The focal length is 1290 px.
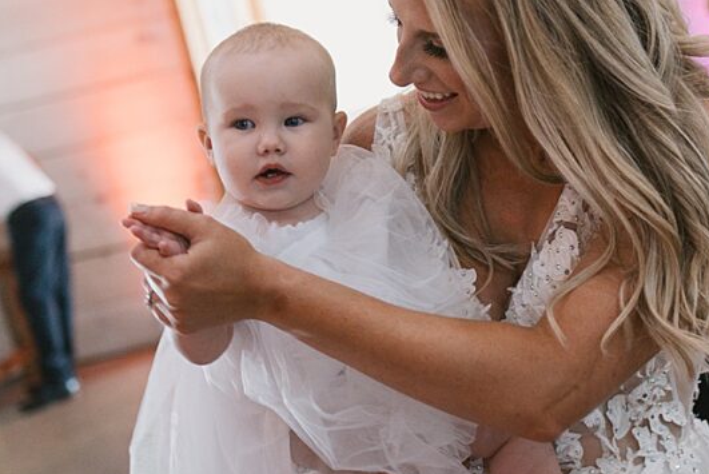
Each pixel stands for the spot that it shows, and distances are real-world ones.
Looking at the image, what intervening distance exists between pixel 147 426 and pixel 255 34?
1.74ft

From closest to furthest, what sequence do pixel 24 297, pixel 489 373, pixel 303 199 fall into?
1. pixel 489 373
2. pixel 303 199
3. pixel 24 297

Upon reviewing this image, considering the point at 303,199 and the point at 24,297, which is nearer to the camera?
the point at 303,199

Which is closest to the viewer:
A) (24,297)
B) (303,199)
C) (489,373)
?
(489,373)

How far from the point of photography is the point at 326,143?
1570 millimetres

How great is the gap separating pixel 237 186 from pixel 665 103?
0.52 m

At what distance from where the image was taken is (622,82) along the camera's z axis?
4.57 feet

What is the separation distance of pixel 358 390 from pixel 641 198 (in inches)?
15.5

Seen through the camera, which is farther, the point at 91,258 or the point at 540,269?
the point at 91,258

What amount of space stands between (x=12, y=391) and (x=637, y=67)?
5.91 meters

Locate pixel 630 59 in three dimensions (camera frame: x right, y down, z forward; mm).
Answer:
(304, -196, 1396)

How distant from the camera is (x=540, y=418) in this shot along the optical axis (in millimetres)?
1353

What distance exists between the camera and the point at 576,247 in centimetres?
153

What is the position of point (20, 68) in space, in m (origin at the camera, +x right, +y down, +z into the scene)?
(-1.75, -0.89, 6.95)

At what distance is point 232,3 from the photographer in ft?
23.3

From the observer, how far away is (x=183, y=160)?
6887 mm

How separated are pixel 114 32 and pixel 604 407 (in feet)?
18.4

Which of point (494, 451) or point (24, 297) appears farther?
point (24, 297)

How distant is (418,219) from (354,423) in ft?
0.89

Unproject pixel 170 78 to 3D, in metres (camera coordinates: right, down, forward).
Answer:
(-0.96, -0.84, 6.88)

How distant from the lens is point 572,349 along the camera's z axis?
1.36m

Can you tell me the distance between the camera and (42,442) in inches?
225

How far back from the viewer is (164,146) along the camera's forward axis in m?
6.91
